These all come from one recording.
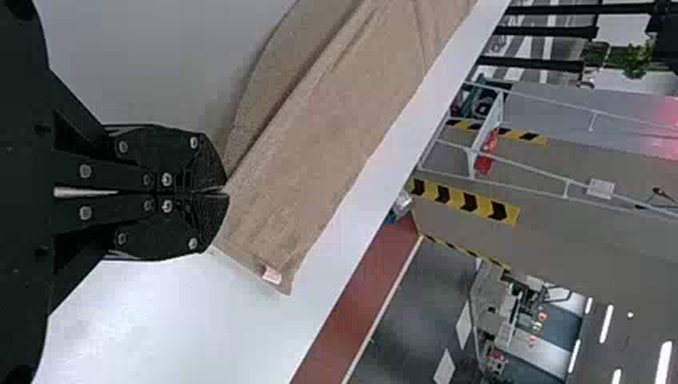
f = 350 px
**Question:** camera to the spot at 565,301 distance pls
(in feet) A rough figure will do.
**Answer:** about 38 ft

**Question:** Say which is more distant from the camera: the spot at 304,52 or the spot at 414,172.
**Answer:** the spot at 414,172

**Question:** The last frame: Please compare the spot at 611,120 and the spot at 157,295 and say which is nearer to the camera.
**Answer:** the spot at 157,295

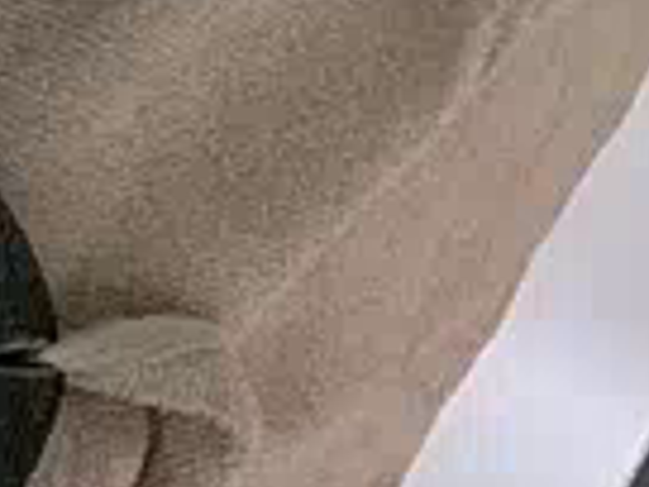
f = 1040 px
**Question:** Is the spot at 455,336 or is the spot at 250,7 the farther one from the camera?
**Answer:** the spot at 455,336

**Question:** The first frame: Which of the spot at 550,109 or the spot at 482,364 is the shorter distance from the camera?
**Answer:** the spot at 550,109

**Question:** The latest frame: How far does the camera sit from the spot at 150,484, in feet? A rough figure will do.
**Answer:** about 1 ft

